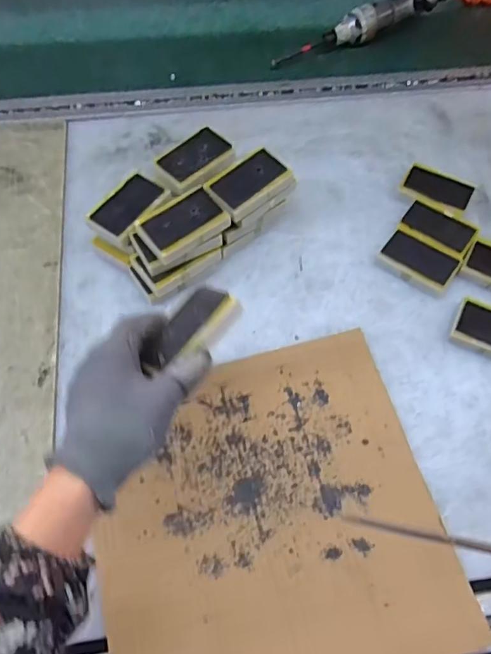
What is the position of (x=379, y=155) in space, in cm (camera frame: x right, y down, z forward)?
(16.8, -21.4, 63.1)

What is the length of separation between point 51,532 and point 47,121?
55.8 cm

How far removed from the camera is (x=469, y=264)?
21.17 inches

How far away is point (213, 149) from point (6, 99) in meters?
0.318

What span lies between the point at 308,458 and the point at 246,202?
25.7 cm

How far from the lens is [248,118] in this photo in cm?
65.8

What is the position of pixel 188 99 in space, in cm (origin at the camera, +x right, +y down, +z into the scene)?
(-7.5, -30.1, 67.8)

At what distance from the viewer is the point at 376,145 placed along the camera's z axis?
25.26 inches

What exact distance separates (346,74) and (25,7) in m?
0.486

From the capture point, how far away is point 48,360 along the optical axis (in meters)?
0.495

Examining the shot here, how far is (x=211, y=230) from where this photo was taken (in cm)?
49.4

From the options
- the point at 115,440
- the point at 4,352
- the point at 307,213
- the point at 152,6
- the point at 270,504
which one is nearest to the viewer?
the point at 115,440

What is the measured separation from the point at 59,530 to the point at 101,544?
0.519ft

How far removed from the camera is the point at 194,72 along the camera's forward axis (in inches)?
27.48

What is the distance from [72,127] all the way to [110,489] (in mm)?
527

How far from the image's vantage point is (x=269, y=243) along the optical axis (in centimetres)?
56.8

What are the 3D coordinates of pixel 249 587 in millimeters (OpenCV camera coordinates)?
(4, 213, 394)

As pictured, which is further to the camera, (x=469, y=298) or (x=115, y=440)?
(x=469, y=298)

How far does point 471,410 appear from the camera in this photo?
0.474 m

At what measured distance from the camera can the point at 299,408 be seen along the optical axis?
1.540ft

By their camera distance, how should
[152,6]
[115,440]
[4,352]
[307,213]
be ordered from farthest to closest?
[152,6] > [307,213] > [4,352] > [115,440]

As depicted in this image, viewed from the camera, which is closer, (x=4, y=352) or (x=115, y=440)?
(x=115, y=440)

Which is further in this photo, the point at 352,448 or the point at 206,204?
the point at 206,204
